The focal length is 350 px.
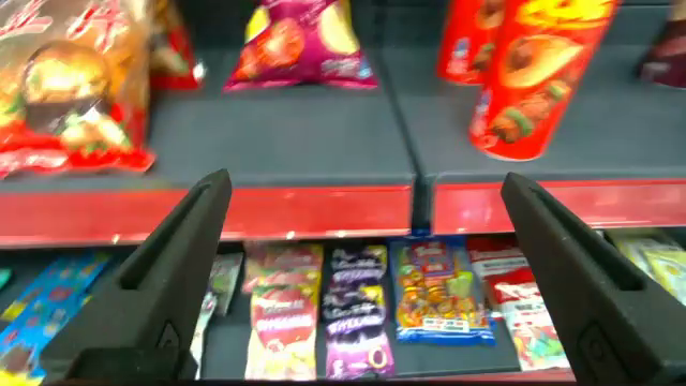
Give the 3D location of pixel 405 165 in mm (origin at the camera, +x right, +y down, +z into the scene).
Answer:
(50, -28, 276)

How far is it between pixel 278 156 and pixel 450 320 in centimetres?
45.7

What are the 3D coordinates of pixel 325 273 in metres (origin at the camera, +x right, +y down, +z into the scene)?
(-0.033, 0.145, 0.689)

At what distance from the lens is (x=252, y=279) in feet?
2.177

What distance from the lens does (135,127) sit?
11.31 inches

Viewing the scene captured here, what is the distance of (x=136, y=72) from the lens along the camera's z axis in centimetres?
30.8

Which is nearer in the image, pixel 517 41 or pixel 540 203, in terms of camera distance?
pixel 540 203

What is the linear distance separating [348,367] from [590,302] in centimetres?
54.2

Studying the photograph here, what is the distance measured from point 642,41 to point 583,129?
1.028 ft

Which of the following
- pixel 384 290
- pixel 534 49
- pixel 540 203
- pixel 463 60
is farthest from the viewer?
pixel 384 290

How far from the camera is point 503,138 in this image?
0.920 ft

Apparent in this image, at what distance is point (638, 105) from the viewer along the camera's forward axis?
1.173 feet

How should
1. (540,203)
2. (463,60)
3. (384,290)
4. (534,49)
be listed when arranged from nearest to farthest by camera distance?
(540,203), (534,49), (463,60), (384,290)

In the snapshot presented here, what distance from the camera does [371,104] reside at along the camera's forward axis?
0.363 metres

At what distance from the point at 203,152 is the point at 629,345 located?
11.52 inches

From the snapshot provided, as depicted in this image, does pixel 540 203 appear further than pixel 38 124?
No

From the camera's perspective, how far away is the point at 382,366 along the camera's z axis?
1.847 feet

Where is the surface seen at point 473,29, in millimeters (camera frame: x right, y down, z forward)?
(136, -178, 359)

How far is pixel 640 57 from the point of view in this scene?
0.460 meters

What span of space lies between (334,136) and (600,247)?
0.246 meters

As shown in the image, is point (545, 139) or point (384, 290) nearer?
point (545, 139)

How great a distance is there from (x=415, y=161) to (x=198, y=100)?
0.238 meters

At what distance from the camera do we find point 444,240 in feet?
2.334
